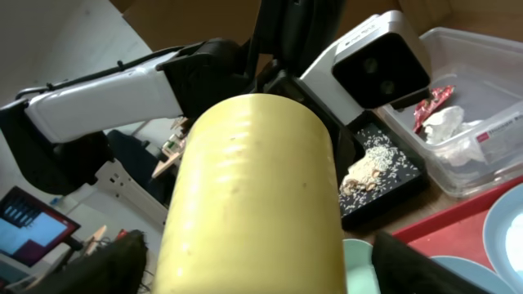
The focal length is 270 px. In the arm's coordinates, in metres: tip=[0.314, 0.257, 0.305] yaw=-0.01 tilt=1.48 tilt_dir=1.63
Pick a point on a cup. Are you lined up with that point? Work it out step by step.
Cup: at (254, 188)
Going straight down, the gripper lands: below the picture
Gap right in the picture ≈ 0.014 m
Gap up in the picture ≈ 0.001 m
Picture right, in the arm's axes = (cos(yaw), sin(yaw)) = (cos(-0.01), sin(-0.01)) = (1.000, -0.010)
Picture up, in the arm's axes = (-sin(yaw), cos(yaw)) = (0.010, 1.000)
Move = gap right * picture right + gap up * picture up = 0.014 * (1.000, -0.010) + 0.001 * (0.010, 1.000) = (0.014, 0.001) m
Goal = tip + move = (0.314, 0.257) + (0.014, 0.001) = (0.328, 0.258) m
Distance to move = sqrt(0.014^2 + 0.001^2) = 0.014 m
Lined up (within 0.02 m)? 0.014 < 0.02, so yes
